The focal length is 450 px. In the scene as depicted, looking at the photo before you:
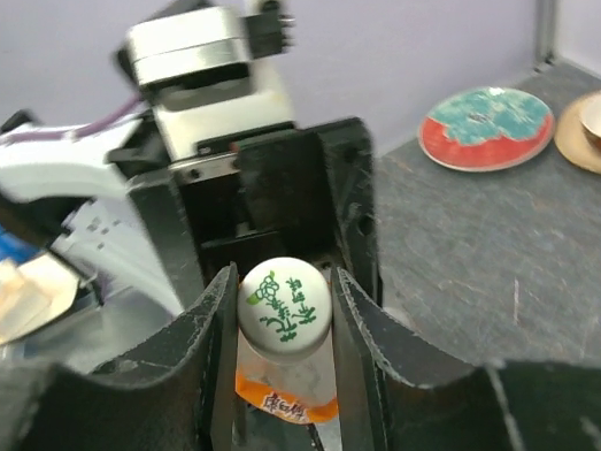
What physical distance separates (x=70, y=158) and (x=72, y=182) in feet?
0.109

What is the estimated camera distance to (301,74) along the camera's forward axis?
0.773m

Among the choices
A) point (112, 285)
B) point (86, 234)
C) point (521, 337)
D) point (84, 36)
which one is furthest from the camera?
point (112, 285)

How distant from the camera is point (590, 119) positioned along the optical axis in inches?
26.26

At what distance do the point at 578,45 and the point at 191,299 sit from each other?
0.932m

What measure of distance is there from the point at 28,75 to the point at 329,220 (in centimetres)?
60.4

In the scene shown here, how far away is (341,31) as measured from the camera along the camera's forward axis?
74.9 cm

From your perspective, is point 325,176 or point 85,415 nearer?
point 85,415

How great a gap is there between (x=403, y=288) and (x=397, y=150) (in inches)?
12.07

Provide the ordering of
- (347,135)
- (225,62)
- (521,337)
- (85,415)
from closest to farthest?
(85,415) < (225,62) < (347,135) < (521,337)

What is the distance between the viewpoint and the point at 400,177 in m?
0.811

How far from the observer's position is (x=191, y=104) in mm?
195

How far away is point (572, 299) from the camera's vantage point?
1.891 feet

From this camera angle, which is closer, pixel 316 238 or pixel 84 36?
pixel 316 238

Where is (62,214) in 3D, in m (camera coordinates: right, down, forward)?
(-0.262, -0.012, 0.487)

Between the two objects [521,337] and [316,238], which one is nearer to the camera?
[316,238]

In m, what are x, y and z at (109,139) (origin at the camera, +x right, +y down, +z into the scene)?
(-0.153, -0.069, 0.355)

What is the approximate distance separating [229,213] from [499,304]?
49.2 centimetres

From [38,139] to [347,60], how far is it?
0.545m

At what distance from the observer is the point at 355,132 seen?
0.193 m

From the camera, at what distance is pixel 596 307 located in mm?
560

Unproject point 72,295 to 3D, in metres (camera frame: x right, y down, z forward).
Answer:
(-0.435, 0.133, 0.850)

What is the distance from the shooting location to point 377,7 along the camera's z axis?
0.743m
